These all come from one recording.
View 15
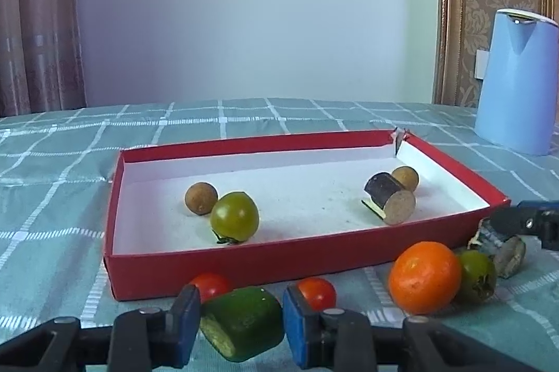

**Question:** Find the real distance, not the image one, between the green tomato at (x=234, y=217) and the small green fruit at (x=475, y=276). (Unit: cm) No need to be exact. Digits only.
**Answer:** 16

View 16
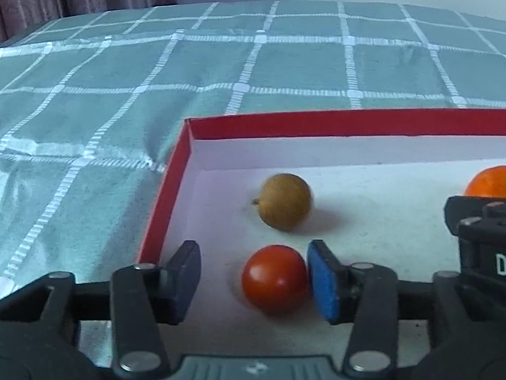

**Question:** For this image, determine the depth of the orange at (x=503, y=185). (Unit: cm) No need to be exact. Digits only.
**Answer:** 16

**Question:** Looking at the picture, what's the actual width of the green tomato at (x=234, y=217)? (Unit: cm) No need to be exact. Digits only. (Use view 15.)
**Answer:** 4

